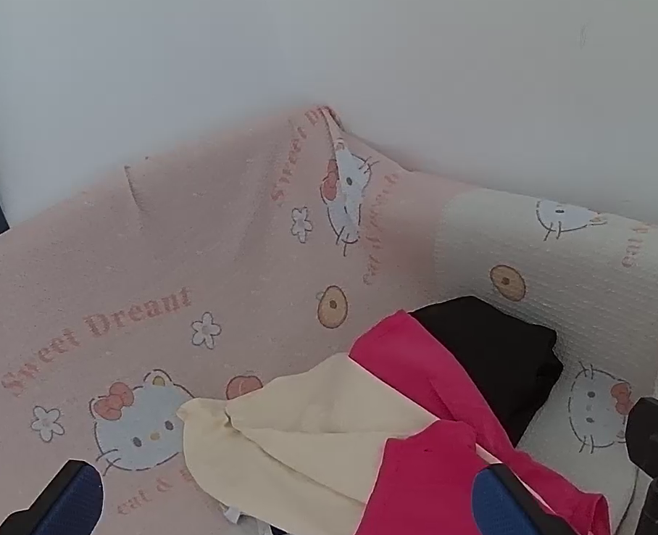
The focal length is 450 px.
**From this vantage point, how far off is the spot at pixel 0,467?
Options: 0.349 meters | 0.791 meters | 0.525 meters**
0.525 meters

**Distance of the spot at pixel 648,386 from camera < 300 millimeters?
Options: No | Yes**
No

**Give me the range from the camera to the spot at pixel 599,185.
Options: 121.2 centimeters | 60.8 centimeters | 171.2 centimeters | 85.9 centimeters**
60.8 centimeters

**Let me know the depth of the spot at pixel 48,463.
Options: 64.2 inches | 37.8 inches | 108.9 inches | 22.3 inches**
22.3 inches

